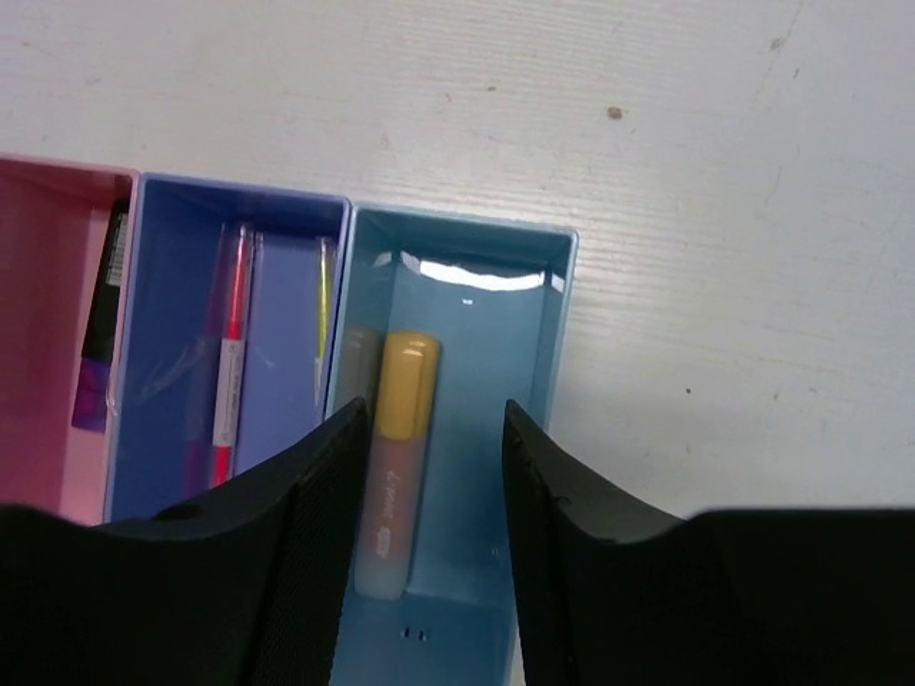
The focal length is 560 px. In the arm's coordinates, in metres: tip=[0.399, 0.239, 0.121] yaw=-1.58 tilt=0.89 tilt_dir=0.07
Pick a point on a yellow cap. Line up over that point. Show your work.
Yellow cap: pixel (411, 353)
Going straight down, the gripper lands at: (466, 389)
Offset right in the image ≈ -0.022 m
Offset up in the image ≈ 0.016 m
Image right, in the arm's axes = (cos(yaw), sin(yaw)) = (cos(-1.58), sin(-1.58)) = (-0.009, -1.000)
Image up, in the arm's axes = (-sin(yaw), cos(yaw)) = (1.000, -0.009)
Move = offset right × image right + offset up × image up = -0.022 × (-0.009, -1.000) + 0.016 × (1.000, -0.009) = (0.016, 0.022) m
New position = tip + move = (0.399, 0.239) + (0.016, 0.022) = (0.415, 0.261) m
Distance to move = √(0.016² + 0.022²) = 0.027 m
Already lined up (within 0.02 m)? 0.027 ≥ 0.02, so no
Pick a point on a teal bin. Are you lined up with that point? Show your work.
Teal bin: pixel (481, 286)
Going straight down, the gripper lands at: (466, 389)
Offset right in the image ≈ 0.006 m
Offset up in the image ≈ 0.045 m
Image right, in the arm's axes = (cos(yaw), sin(yaw)) = (cos(-1.58), sin(-1.58)) = (-0.009, -1.000)
Image up, in the arm's axes = (-sin(yaw), cos(yaw)) = (1.000, -0.009)
Move = offset right × image right + offset up × image up = 0.006 × (-0.009, -1.000) + 0.045 × (1.000, -0.009) = (0.045, -0.006) m
New position = tip + move = (0.399, 0.239) + (0.045, -0.006) = (0.444, 0.233) m
Distance to move = √(0.045² + (-0.006)²) = 0.045 m
Lined up (within 0.02 m)? 0.045 ≥ 0.02, so no
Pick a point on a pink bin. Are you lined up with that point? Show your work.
Pink bin: pixel (55, 203)
Going straight down, the gripper lands at: (466, 389)
Offset right in the image ≈ -0.180 m
Offset up in the image ≈ 0.080 m
Image right, in the arm's axes = (cos(yaw), sin(yaw)) = (cos(-1.58), sin(-1.58)) = (-0.009, -1.000)
Image up, in the arm's axes = (-sin(yaw), cos(yaw)) = (1.000, -0.009)
Move = offset right × image right + offset up × image up = -0.180 × (-0.009, -1.000) + 0.080 × (1.000, -0.009) = (0.082, 0.179) m
New position = tip + move = (0.399, 0.239) + (0.082, 0.179) = (0.481, 0.418) m
Distance to move = √(0.082² + 0.179²) = 0.197 m
Lined up (within 0.02 m)? 0.197 ≥ 0.02, so no
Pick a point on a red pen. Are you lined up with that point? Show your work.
Red pen: pixel (239, 279)
Going straight down, the gripper lands at: (466, 389)
Offset right in the image ≈ -0.102 m
Offset up in the image ≈ 0.048 m
Image right, in the arm's axes = (cos(yaw), sin(yaw)) = (cos(-1.58), sin(-1.58)) = (-0.009, -1.000)
Image up, in the arm's axes = (-sin(yaw), cos(yaw)) = (1.000, -0.009)
Move = offset right × image right + offset up × image up = -0.102 × (-0.009, -1.000) + 0.048 × (1.000, -0.009) = (0.049, 0.102) m
New position = tip + move = (0.399, 0.239) + (0.049, 0.102) = (0.448, 0.341) m
Distance to move = √(0.049² + 0.102²) = 0.113 m
Lined up (within 0.02 m)? 0.113 ≥ 0.02, so no
